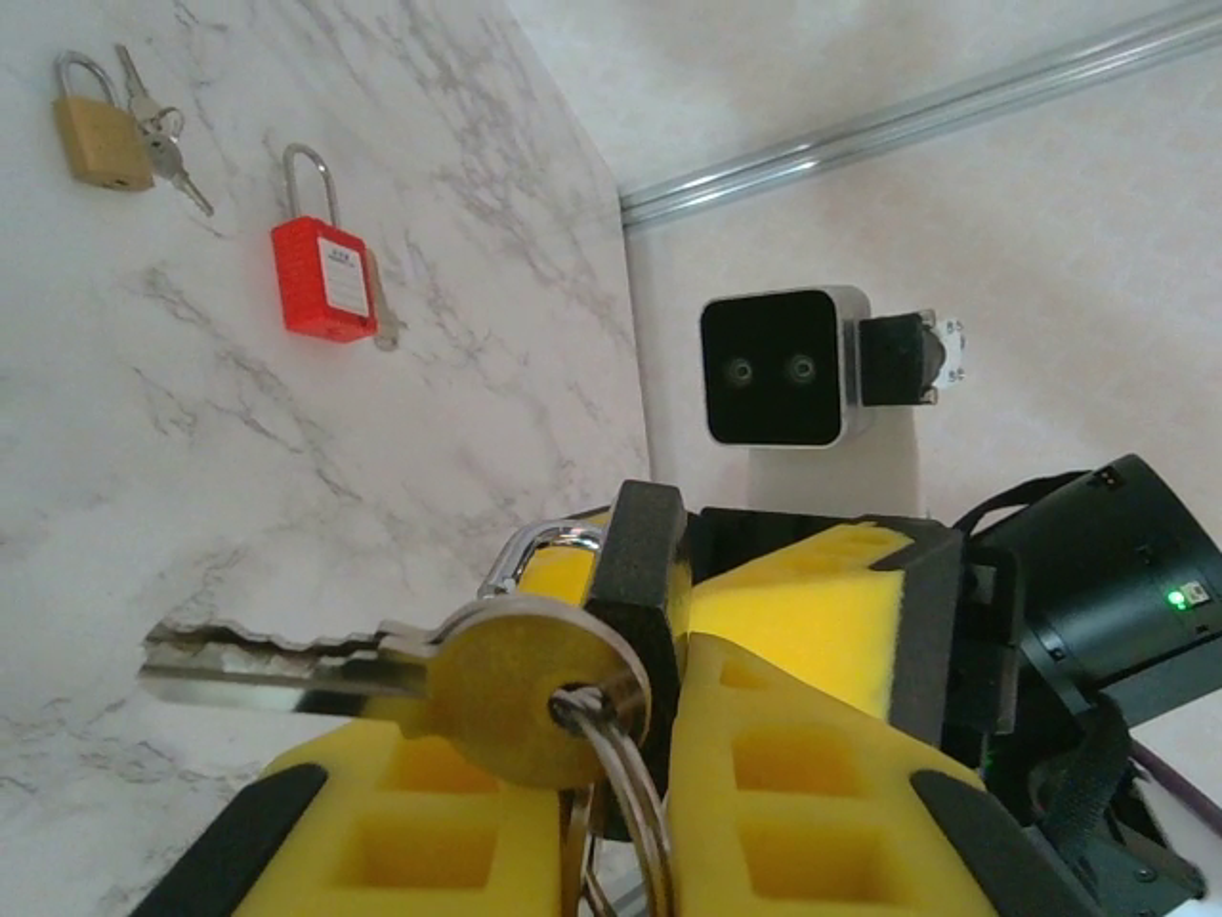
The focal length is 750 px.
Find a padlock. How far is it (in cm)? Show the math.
Position in the image: (319, 258)
Endpoints: (273, 249), (356, 237)
Size in pixels = √((356 - 273)² + (249 - 237)²) = 84 px
True size ≈ 3.6 cm
Depth = focal length × true size / size in pixels = 750 × 3.6 / 84 = 32.1 cm
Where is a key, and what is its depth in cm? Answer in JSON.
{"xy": [478, 679], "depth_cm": 5.8}
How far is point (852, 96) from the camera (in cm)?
79.0
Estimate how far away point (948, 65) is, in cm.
75.9
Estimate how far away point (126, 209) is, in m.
0.252
